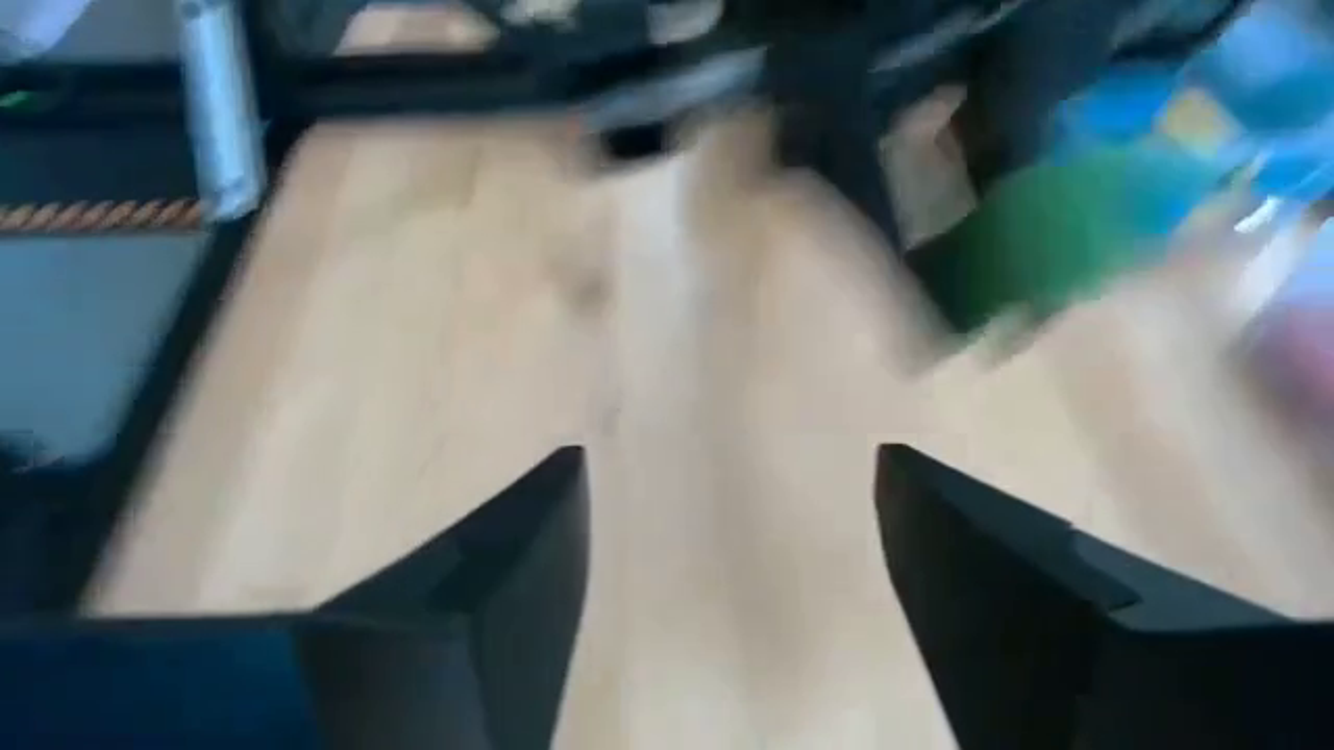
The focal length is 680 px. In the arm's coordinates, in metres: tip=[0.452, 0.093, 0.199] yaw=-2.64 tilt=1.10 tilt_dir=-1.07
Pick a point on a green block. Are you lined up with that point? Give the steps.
Green block: pixel (1045, 236)
Spot straight below the gripper: below the picture
Offset right in the picture ≈ 0.068 m
Offset up in the picture ≈ 0.055 m
Picture right, in the arm's axes = (cos(yaw), sin(yaw)) = (cos(-2.64), sin(-2.64)) = (-0.877, -0.481)
Picture up, in the arm's axes = (-sin(yaw), cos(yaw)) = (0.481, -0.877)
Move = offset right × picture right + offset up × picture up = 0.068 × (-0.877, -0.481) + 0.055 × (0.481, -0.877) = (-0.033, -0.081) m
Target = tip + move = (0.452, 0.093) + (-0.033, -0.081) = (0.419, 0.012) m
Length of the move = √((-0.033)² + (-0.081)²) = 0.087 m
Lined up (within 0.02 m)? 0.087 ≥ 0.02, so no
